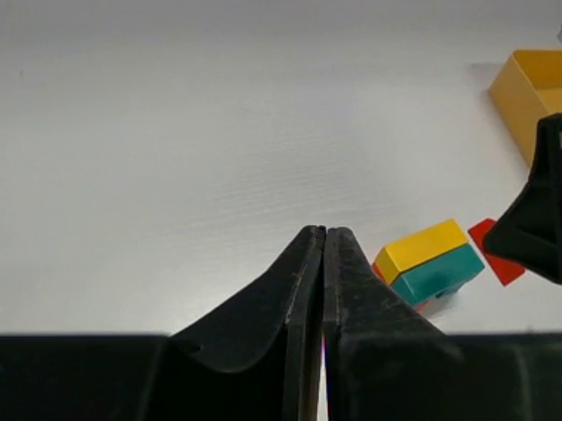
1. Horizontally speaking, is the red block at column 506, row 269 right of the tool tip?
yes
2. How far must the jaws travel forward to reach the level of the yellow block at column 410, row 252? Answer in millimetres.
Something like 162 millimetres.
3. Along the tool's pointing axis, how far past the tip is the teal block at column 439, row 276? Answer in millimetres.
Roughly 145 millimetres.
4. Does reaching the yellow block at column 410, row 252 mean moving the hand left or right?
For the yellow block at column 410, row 252, it's right.
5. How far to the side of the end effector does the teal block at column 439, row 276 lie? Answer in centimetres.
Probably 8.0 centimetres right.
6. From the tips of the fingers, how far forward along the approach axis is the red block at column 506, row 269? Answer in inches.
The red block at column 506, row 269: 5.1 inches.
